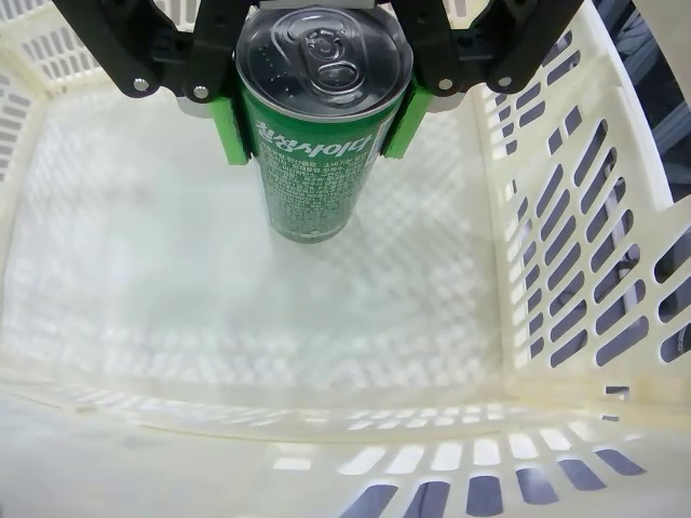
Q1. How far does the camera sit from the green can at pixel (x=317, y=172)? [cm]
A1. 12.5 cm

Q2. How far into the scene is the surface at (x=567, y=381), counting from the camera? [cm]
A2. 13.8 cm

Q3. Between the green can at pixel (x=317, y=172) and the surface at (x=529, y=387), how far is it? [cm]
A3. 14.3 cm

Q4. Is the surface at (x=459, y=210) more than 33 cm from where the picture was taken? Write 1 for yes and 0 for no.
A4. 0

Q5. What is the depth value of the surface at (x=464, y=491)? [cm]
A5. 6.4 cm

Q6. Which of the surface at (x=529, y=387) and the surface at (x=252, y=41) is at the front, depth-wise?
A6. the surface at (x=252, y=41)

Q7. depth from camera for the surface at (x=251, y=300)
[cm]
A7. 21.4 cm

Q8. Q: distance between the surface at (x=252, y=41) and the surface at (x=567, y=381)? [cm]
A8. 16.8 cm

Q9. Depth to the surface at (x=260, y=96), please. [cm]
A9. 9.4 cm

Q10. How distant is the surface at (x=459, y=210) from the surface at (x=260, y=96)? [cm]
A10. 16.2 cm

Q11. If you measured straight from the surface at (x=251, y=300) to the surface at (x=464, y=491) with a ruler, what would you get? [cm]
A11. 16.9 cm

